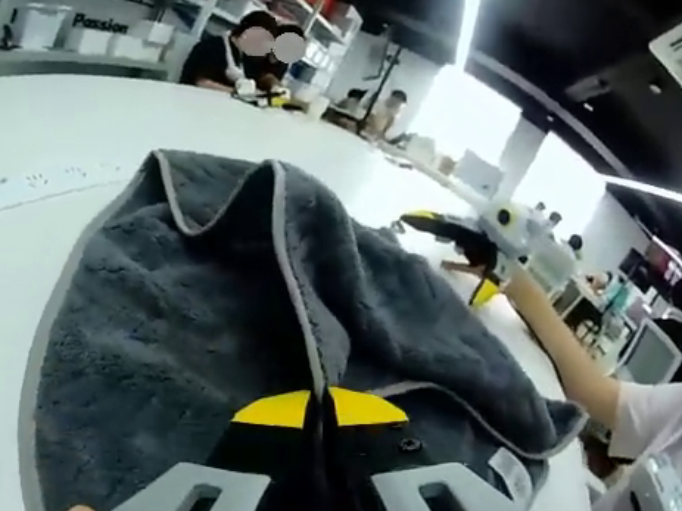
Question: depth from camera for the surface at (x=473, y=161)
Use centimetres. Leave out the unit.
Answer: 494

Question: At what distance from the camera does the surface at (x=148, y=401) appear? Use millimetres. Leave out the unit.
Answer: 102

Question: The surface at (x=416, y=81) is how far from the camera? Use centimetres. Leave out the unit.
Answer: 533

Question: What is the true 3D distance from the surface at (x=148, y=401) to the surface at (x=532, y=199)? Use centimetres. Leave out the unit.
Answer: 631

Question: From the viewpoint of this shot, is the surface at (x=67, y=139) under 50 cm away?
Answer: Yes

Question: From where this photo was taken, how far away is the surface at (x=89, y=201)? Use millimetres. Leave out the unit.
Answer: 188

